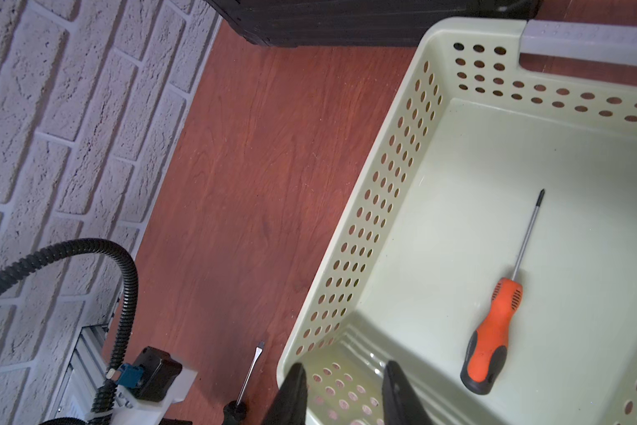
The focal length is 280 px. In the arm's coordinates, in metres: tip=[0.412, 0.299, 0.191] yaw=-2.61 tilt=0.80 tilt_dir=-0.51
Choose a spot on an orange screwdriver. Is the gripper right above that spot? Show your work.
Orange screwdriver: at (489, 333)
Where the gripper would land: (442, 322)
Error right in the picture ≈ 0.038 m
Error up in the picture ≈ -0.003 m
Picture right, in the arm's axes = (cos(yaw), sin(yaw)) = (cos(-2.61), sin(-2.61)) = (-0.862, -0.507)
Picture up, in the arm's axes = (-sin(yaw), cos(yaw)) = (0.507, -0.862)
Move = error right × picture right + error up × picture up = 0.038 × (-0.862, -0.507) + (-0.003) × (0.507, -0.862) = (-0.034, -0.017) m
New position = tip + move = (0.412, 0.299) + (-0.034, -0.017) = (0.378, 0.282) m
Length of the move = √((-0.034)² + (-0.017)²) = 0.038 m
Lined up (within 0.02 m)? 0.038 ≥ 0.02, so no
